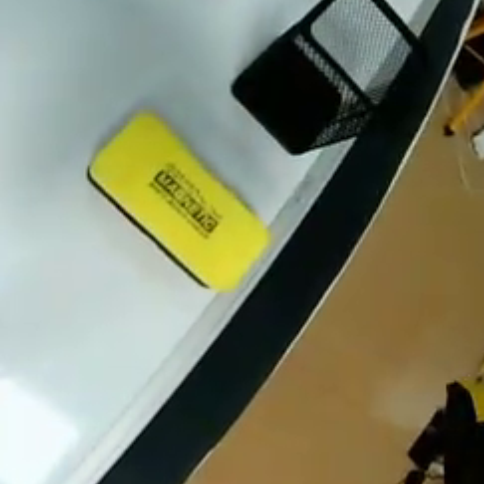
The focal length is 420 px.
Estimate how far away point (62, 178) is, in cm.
24.0
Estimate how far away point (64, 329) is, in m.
0.232
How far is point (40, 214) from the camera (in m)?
0.233
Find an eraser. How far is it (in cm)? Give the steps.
Pixel: (176, 200)
Edge pixels: (112, 136), (247, 271)
Span in the image = sqrt((247 - 112)^2 + (271 - 136)^2) = 191 px
True span: about 11.2 cm
Distance from the camera = focal length * true span / span in the image = 420 * 11.2 / 191 = 24.6 cm
